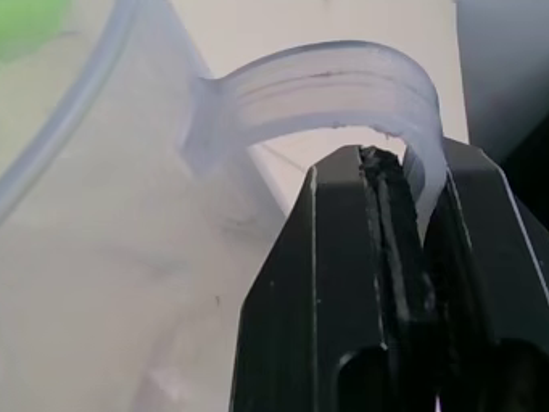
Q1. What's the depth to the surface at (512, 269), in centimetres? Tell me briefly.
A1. Close to 5.9cm.

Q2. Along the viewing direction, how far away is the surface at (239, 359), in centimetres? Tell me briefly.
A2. That's 6.2cm.

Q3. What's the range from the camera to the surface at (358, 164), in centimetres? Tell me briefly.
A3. It's roughly 7.5cm from the lens.

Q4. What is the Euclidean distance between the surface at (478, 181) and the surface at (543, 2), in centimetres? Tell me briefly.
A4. Estimated: 73.2cm.

